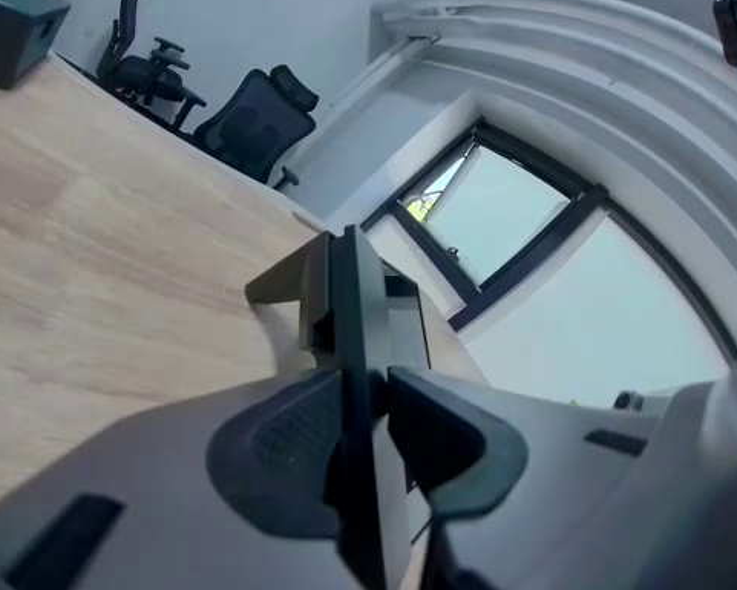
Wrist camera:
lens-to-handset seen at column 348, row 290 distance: 11 cm
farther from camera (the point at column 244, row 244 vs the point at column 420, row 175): the point at column 420, row 175
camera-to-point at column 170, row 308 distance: 11 cm
